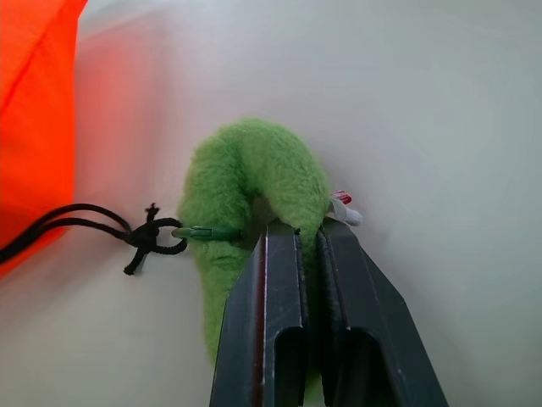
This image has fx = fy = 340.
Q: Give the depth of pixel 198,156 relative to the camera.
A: 4 inches
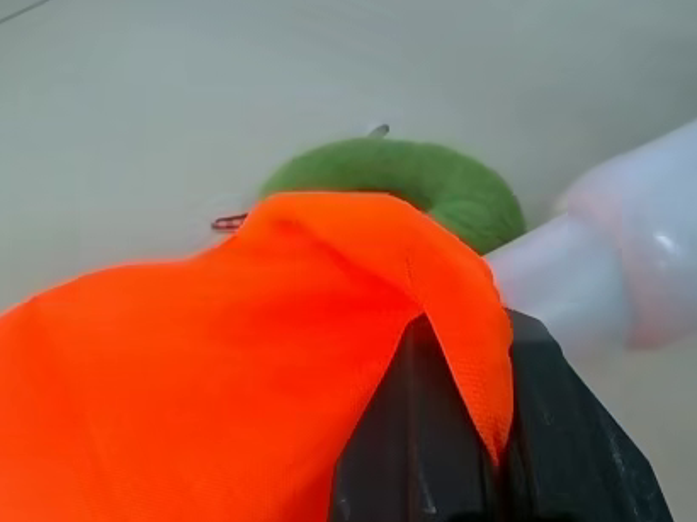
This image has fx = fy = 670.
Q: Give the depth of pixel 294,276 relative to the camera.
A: 4 inches
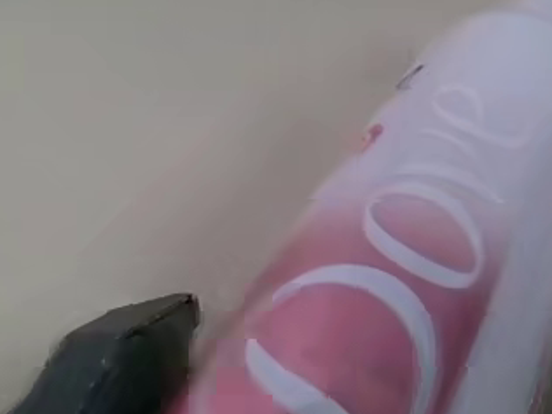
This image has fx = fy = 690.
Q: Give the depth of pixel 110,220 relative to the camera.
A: 5 inches
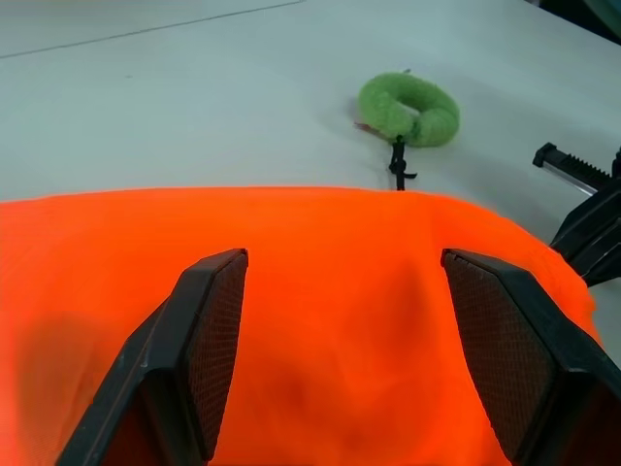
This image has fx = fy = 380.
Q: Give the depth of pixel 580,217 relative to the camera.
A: 6 inches
